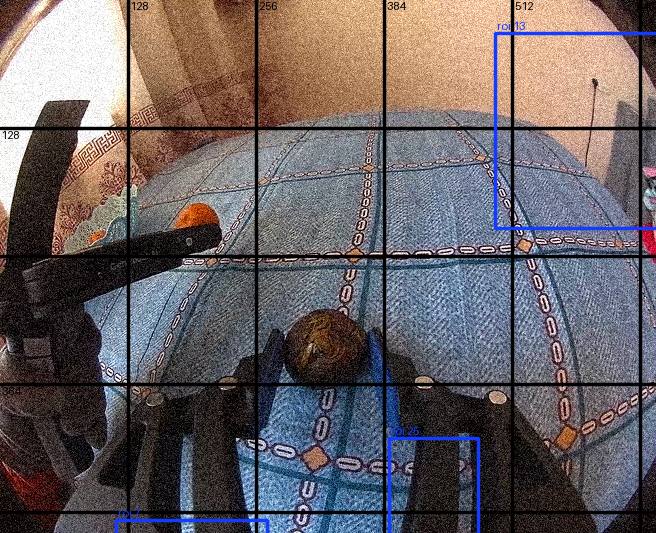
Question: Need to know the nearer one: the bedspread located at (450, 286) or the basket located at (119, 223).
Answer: The bedspread.

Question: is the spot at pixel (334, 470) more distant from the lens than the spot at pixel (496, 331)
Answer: No.

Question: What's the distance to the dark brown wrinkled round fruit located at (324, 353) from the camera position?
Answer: ~10.7 centimeters.

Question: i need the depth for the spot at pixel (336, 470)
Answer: ~9.0 centimeters.

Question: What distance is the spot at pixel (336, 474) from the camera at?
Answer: ~8.8 centimeters.

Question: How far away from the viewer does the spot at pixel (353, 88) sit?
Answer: ~87.0 centimeters.

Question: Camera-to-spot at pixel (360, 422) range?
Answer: ~10.4 centimeters.

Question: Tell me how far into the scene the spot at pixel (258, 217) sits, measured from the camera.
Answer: ~23.8 centimeters.

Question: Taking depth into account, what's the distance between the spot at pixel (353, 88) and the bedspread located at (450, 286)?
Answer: ~107.5 centimeters.

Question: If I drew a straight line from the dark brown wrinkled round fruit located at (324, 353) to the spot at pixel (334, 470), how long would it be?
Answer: ~5.9 centimeters.

